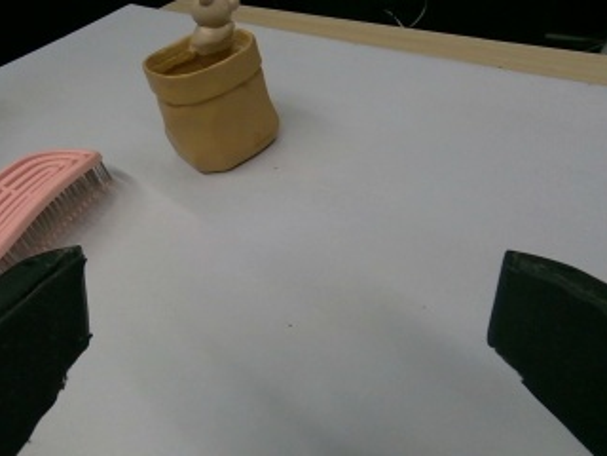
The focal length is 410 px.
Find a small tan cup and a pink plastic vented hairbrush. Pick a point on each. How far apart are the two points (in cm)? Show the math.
Small tan cup: at (209, 88), depth ≈ 25.7 cm
Pink plastic vented hairbrush: at (21, 209), depth ≈ 25.0 cm
Offset across the image ≈ 13.7 cm
Depth offset = 25.7 − 25.0 = 0.7 cm
Straight-line distance = √(offset across the image² + depth offset²) = √(13.7² + 0.7²) = 13.7 cm
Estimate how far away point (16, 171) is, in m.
0.288
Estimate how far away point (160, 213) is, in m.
0.283
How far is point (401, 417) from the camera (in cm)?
16.7
